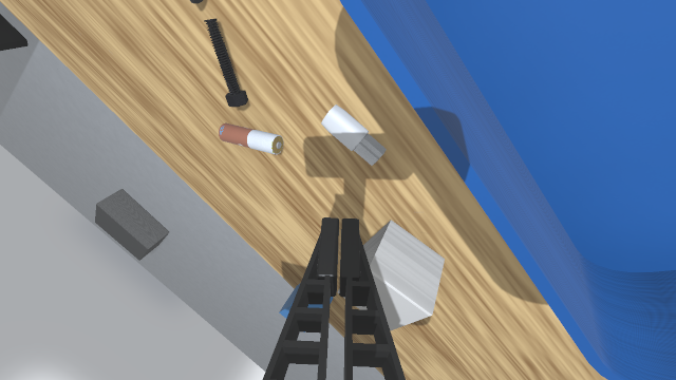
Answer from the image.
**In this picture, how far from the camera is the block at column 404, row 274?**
about 177 mm

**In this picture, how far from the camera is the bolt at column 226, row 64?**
about 175 mm

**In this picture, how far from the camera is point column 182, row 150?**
about 272 mm

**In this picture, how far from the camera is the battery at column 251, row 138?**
about 198 mm

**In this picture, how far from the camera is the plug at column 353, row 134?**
about 159 mm

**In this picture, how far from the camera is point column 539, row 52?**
about 109 mm

